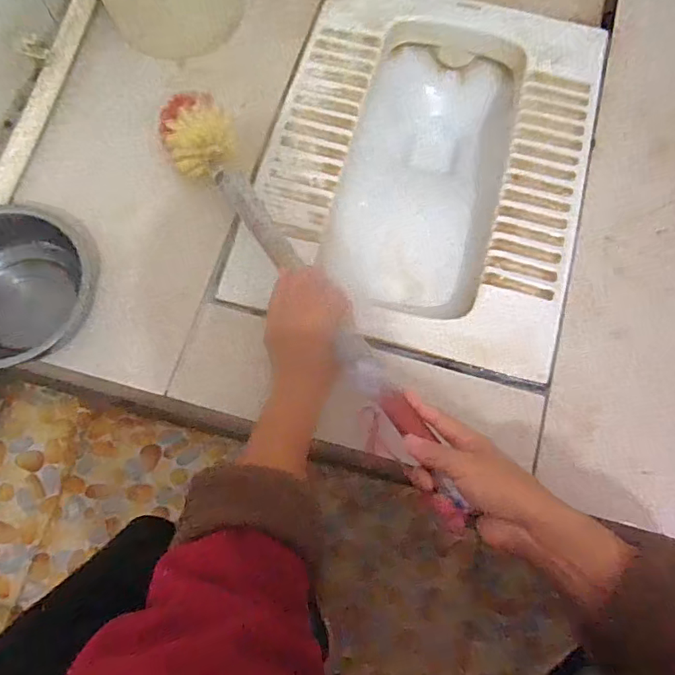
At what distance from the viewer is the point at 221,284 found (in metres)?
0.628

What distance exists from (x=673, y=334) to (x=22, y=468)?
889mm

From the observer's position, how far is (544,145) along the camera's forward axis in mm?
692

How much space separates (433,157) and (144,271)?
515 millimetres

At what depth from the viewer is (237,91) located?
726 millimetres

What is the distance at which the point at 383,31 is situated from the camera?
765 mm

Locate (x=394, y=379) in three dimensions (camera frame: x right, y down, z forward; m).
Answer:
(0.065, 0.048, 0.570)

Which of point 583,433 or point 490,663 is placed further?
point 490,663

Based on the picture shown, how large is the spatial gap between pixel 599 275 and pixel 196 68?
604 mm

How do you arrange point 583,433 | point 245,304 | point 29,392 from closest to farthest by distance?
point 583,433 → point 245,304 → point 29,392

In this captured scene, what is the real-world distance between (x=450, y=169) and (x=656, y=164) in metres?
0.301

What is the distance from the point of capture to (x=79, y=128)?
27.15 inches

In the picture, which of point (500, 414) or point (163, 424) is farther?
point (163, 424)

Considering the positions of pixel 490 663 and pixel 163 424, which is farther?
pixel 163 424

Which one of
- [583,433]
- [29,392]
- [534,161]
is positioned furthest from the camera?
[29,392]

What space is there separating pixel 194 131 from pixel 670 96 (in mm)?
629

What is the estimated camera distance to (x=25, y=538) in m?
0.723

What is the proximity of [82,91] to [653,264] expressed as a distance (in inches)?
29.88

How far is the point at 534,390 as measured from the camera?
575 mm

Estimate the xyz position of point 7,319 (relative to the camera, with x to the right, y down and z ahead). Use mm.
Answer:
(-385, -20, 614)

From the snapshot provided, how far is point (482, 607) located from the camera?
689mm

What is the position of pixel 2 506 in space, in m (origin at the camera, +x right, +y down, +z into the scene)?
(-0.479, 0.243, 0.734)

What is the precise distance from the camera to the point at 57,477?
2.447ft
